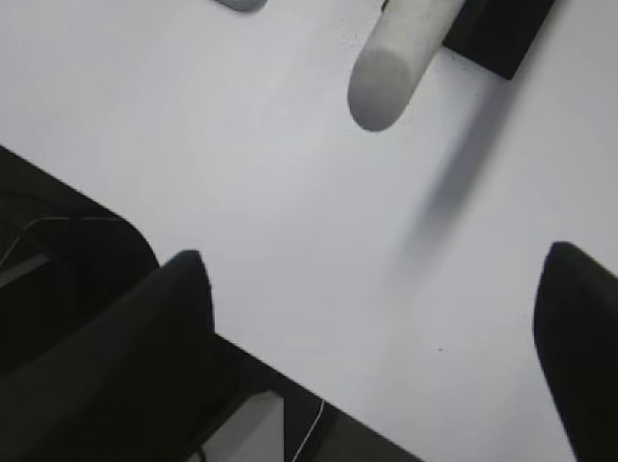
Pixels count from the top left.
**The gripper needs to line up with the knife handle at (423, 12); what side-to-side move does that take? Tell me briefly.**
14 mm to the right, more or less.

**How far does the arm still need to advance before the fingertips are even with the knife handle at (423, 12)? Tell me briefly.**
It's 65 mm.

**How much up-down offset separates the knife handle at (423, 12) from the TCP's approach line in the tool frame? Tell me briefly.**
The knife handle at (423, 12) is 46 mm up.

